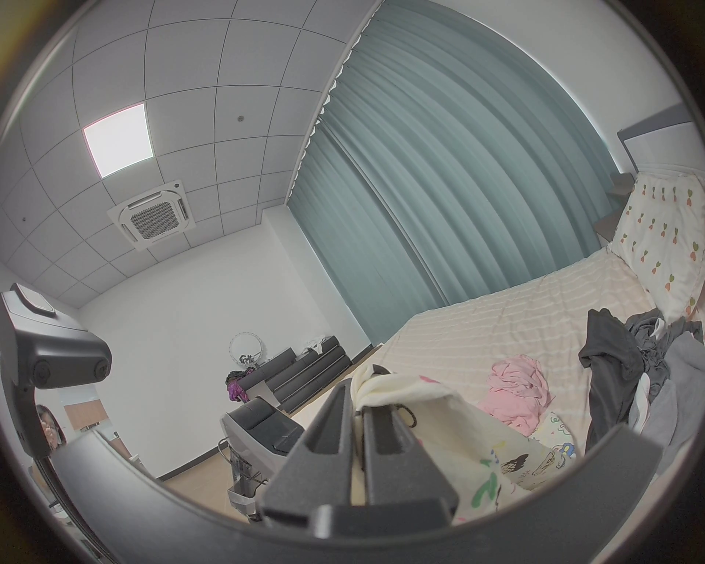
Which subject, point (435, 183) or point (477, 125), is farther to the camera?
point (435, 183)

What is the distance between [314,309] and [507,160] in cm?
290.6

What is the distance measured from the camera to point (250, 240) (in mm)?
3052

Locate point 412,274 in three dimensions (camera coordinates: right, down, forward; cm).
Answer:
(60.5, -7.7, 187.5)

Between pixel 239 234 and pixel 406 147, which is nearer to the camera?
pixel 406 147

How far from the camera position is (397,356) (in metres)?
1.208

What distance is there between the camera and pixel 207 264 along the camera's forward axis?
8.553ft

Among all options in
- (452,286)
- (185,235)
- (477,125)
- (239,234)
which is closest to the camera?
(477,125)

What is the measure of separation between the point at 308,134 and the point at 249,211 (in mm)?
1530

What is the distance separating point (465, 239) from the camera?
133.9cm

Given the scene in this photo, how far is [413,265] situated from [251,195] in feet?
8.175

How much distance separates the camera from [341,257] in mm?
2649

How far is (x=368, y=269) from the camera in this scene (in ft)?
7.684

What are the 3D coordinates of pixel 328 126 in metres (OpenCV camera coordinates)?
(-0.281, -1.783, 1.800)

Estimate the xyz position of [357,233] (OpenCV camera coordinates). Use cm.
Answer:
(6.0, -57.7, 221.2)

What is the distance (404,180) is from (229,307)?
287.0 cm

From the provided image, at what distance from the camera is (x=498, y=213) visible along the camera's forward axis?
1082 millimetres

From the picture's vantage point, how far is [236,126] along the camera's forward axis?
4.548 ft

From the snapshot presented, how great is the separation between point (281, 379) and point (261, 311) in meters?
1.077

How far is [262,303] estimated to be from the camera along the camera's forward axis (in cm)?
281.9

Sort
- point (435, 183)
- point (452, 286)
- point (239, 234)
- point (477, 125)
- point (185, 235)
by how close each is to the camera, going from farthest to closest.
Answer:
point (239, 234) → point (185, 235) → point (452, 286) → point (435, 183) → point (477, 125)

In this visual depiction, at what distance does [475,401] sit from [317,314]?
8.617 ft

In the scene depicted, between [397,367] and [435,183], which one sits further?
[435,183]
